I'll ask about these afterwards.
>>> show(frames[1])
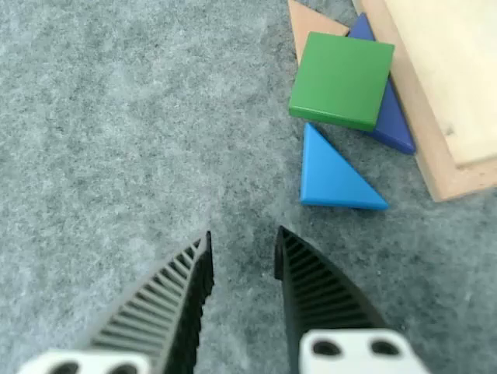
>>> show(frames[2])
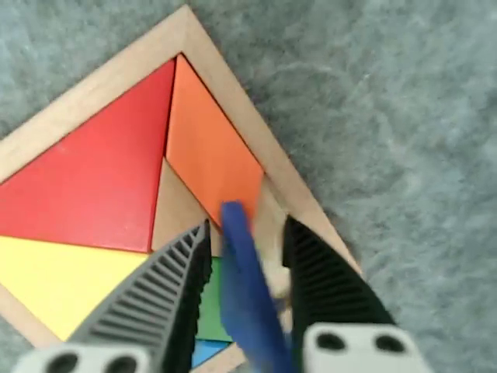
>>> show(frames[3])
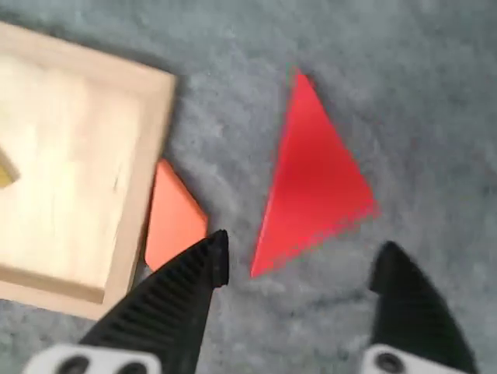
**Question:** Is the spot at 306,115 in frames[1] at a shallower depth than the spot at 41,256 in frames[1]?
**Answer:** yes

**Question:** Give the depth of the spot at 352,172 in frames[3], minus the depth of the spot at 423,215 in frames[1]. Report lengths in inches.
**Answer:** 0.9

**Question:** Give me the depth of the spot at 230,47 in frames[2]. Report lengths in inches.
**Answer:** 5.0

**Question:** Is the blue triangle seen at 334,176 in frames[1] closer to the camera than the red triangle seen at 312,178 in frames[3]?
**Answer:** yes

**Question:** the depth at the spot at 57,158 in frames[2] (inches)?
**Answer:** 5.0

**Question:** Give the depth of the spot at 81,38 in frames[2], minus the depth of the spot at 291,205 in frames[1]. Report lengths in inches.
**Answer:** -1.1

